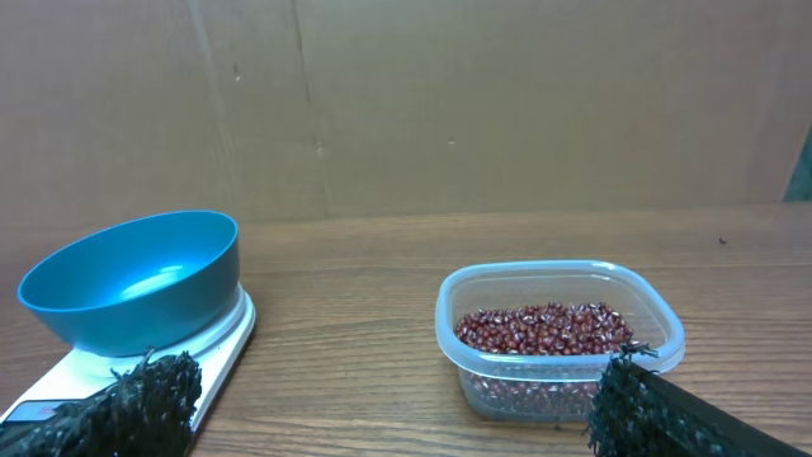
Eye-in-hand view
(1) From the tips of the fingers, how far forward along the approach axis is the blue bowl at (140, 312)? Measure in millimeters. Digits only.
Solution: 172
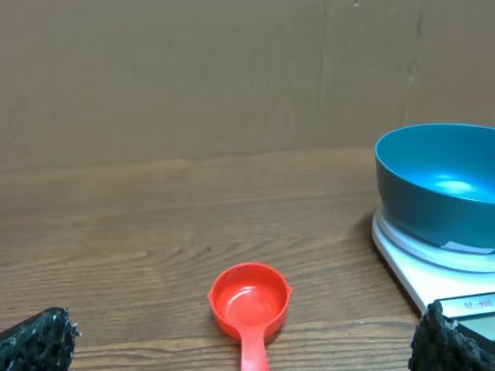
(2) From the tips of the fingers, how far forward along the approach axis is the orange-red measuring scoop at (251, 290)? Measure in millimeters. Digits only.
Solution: 182
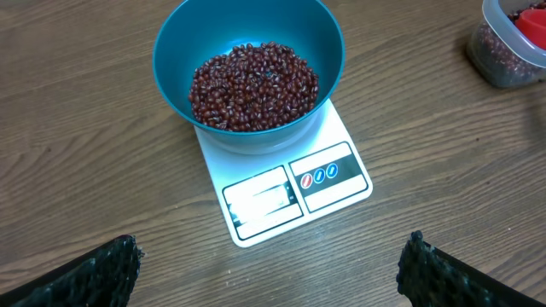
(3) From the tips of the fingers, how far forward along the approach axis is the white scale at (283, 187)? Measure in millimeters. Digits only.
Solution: 169
